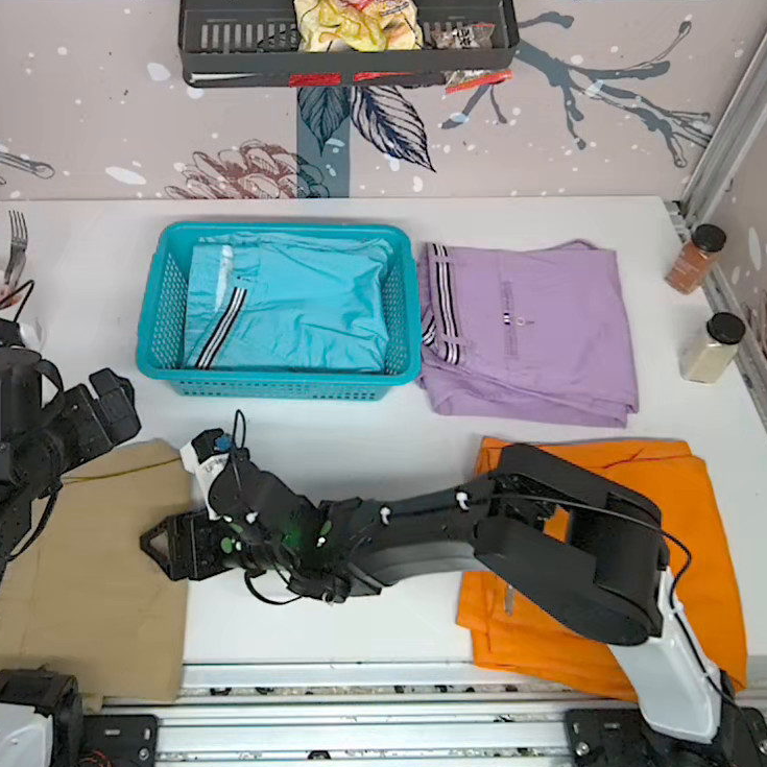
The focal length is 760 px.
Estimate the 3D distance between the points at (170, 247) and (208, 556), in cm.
44.9
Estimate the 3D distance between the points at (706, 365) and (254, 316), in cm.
60.1
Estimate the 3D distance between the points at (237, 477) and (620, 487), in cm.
34.0
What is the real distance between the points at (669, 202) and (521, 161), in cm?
26.1
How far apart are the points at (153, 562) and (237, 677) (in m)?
0.151
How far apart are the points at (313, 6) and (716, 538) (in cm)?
76.7
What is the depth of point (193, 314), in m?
1.058
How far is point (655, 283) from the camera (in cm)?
113.2
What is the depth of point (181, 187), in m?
1.262
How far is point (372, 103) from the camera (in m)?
1.155
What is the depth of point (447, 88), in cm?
91.4
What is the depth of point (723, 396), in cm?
101.9
